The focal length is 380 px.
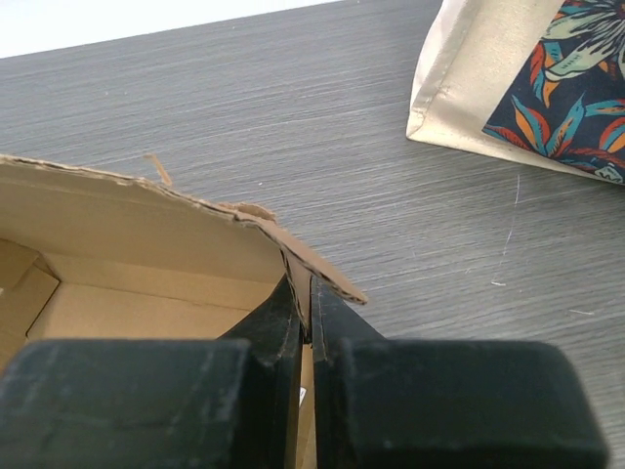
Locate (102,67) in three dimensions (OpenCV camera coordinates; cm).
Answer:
(-23.2, -18.2, 41.4)

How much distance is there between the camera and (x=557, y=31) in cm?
21.8

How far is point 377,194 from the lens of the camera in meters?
0.28

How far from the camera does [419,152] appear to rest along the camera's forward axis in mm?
304

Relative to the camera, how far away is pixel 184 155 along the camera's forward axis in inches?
12.83

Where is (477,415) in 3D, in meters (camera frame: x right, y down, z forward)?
(0.013, 0.015, 0.031)

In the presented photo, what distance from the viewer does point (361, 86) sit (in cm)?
35.6

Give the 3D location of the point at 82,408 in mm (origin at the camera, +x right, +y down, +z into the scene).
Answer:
(-19, 14, 31)

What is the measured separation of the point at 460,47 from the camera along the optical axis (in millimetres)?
250

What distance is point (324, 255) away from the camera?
0.26 meters

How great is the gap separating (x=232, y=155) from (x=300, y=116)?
0.232 feet

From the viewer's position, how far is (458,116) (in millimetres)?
286

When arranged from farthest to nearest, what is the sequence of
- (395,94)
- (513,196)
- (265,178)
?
1. (395,94)
2. (265,178)
3. (513,196)

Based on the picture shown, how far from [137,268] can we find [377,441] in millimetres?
226

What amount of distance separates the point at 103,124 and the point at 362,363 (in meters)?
0.40

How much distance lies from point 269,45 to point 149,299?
30.3 cm

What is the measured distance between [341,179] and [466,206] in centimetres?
9.4

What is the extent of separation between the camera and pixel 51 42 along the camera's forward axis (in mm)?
452

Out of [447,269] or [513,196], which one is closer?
[447,269]

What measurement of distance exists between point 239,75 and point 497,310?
1.038 feet

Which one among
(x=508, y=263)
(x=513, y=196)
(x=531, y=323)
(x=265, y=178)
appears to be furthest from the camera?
(x=265, y=178)

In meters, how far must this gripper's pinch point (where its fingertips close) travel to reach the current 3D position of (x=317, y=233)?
0.12

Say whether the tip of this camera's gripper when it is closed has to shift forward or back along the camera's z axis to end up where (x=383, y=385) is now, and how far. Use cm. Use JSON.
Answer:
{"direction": "back", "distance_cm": 11.5}

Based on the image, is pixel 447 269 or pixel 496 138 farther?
pixel 496 138

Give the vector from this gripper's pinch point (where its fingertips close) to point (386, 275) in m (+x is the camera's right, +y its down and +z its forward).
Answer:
(0.049, 0.009, 0.098)

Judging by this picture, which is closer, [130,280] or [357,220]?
[130,280]

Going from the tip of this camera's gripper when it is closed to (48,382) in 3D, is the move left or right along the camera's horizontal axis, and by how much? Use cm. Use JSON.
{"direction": "left", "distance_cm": 2.0}
